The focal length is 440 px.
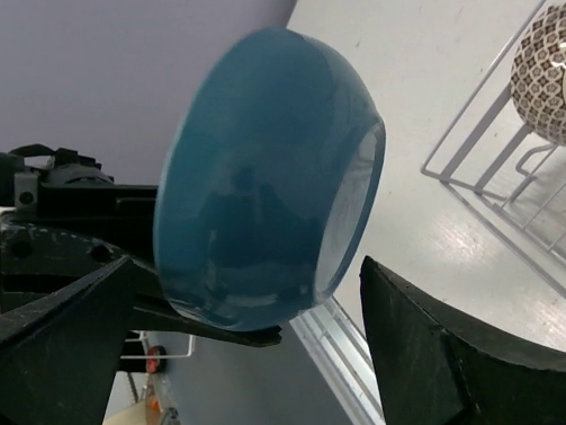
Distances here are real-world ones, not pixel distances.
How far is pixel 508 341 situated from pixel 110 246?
0.159m

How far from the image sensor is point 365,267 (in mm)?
143

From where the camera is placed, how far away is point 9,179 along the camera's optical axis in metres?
0.250

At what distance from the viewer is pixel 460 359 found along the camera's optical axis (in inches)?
2.90

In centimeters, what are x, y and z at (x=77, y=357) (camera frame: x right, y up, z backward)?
(-4.9, -3.4, -10.1)

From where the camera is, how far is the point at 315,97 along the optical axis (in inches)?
5.18

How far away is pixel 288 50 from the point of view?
134mm

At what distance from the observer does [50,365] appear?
0.089 metres

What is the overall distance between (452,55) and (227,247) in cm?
48.3

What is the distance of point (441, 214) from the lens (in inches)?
19.62

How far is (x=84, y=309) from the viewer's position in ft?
0.347

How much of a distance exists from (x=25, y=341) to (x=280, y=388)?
2.109ft

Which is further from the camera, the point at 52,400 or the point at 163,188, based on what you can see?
the point at 163,188

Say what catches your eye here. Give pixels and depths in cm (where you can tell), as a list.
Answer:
- brown-patterned bowl (557, 69): 29.4 cm
- rack wires (490, 191)

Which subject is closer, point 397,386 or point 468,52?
point 397,386

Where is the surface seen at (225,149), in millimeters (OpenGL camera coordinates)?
(-16, 17, -121)

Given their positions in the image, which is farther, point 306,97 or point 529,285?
point 529,285

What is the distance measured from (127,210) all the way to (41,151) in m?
0.165
